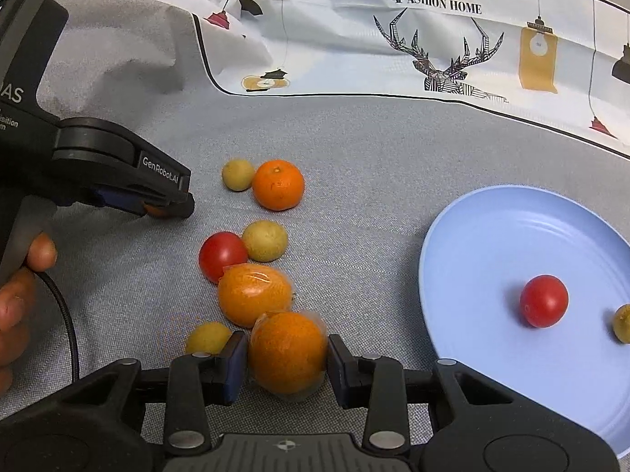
### To push the glossy red tomato at pixel (545, 298) off the farther of the photo's left and right edges, which side of it do I poke, left or right?
[1] left
[2] right
2

### Of the pale yellow fruit at pixel (264, 238) and the glossy red tomato at pixel (545, 298), how many sit further right in the photo than the glossy red tomato at pixel (545, 298): none or one?
[1] one
[2] none
2

